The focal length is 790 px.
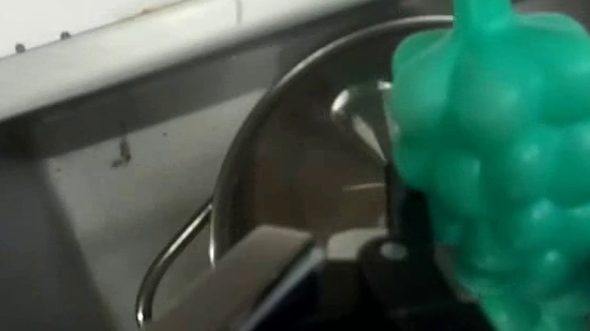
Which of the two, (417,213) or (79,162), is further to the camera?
(79,162)

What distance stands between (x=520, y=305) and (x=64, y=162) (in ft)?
0.61

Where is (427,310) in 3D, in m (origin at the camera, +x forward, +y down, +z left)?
(0.104, 0.019, -0.018)

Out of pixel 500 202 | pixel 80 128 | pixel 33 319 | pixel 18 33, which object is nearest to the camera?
pixel 500 202

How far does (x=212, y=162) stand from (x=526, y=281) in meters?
0.16

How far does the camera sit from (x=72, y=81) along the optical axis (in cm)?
20.8

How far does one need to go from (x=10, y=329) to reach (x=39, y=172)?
6.4 centimetres

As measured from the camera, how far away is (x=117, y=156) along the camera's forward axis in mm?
281

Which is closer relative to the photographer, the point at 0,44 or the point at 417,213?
the point at 417,213

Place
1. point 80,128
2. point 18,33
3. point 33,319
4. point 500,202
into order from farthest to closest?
point 80,128 → point 33,319 → point 18,33 → point 500,202

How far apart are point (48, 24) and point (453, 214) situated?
0.12 meters

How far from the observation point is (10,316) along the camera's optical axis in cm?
23.5

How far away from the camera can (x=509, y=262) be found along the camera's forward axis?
13.7 centimetres

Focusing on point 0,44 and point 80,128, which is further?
point 80,128

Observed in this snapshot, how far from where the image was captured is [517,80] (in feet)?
0.42

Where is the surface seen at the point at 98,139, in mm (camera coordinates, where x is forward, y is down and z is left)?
(280, -9, 67)

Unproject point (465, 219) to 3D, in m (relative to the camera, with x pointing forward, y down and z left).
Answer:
(0.139, 0.010, -0.030)

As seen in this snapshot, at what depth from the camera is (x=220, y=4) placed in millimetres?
204

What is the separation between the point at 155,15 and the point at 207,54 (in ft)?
0.05

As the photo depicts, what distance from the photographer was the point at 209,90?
0.905 ft

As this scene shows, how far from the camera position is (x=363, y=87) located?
22.5cm

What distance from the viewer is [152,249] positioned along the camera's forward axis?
11.32 inches

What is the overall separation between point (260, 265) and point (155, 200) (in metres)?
0.17
